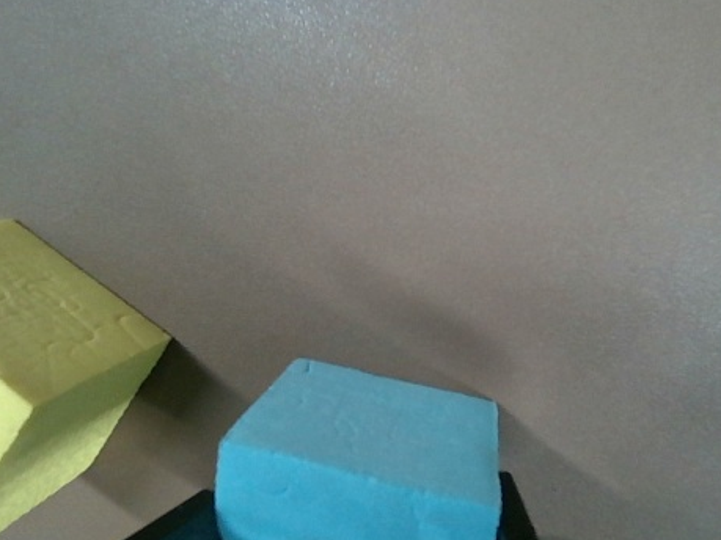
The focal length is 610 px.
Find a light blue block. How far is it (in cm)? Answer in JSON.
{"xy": [360, 499], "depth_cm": 12.4}
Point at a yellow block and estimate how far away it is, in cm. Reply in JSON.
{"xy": [18, 358], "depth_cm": 14.2}
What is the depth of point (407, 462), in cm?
13.2
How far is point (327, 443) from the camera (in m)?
0.133
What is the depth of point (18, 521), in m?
0.215
